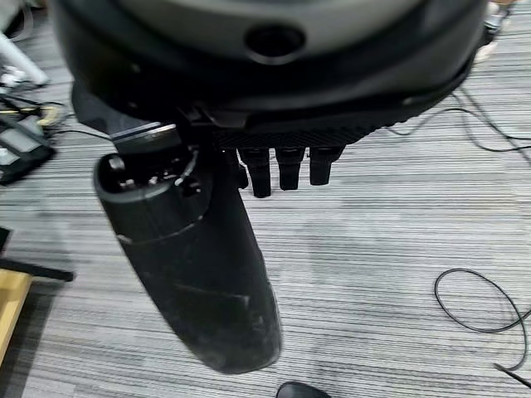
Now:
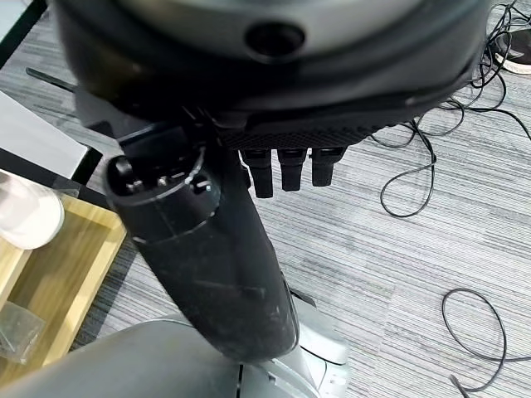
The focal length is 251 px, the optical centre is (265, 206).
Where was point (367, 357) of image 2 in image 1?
hidden
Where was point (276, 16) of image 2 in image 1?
on the gripper
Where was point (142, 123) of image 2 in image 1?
on the gripper
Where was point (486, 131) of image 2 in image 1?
hidden
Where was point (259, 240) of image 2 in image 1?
on the gripper
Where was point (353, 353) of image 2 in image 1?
hidden
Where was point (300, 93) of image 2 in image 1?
on the gripper
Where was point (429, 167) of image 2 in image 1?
hidden
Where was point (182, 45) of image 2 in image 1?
on the gripper
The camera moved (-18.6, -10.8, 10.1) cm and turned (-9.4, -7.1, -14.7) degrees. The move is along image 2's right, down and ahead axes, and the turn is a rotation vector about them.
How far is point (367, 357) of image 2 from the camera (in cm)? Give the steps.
Same point in image 1: hidden, so can't triangulate
Estimated depth ≈ 51.2 cm
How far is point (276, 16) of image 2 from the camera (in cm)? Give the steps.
Same point in image 1: it moves with the camera, so can't triangulate
Estimated depth ≈ 4.1 cm
